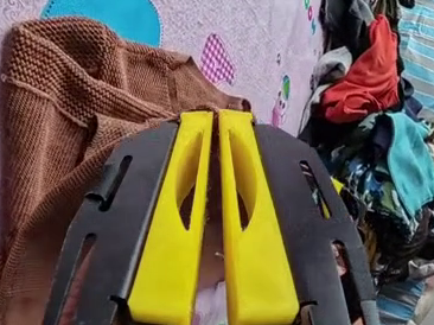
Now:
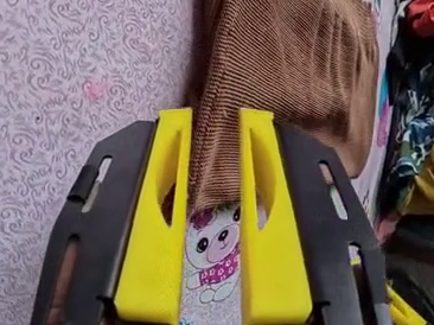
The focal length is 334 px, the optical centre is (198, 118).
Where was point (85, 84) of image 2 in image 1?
out of view
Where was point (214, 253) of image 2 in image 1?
out of view
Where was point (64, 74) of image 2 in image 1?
out of view
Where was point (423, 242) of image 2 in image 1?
hidden
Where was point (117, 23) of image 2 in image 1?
out of view
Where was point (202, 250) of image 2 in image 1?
out of view
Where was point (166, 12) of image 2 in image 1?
out of view
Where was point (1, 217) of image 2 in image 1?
out of view
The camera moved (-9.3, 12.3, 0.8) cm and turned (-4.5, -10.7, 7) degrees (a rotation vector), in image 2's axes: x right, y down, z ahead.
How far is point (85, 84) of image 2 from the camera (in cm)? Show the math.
In image 1: out of view, so can't triangulate
Depth ≈ 17.9 cm
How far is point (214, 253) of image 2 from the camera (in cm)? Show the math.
In image 1: out of view, so can't triangulate
Depth ≈ 30.2 cm
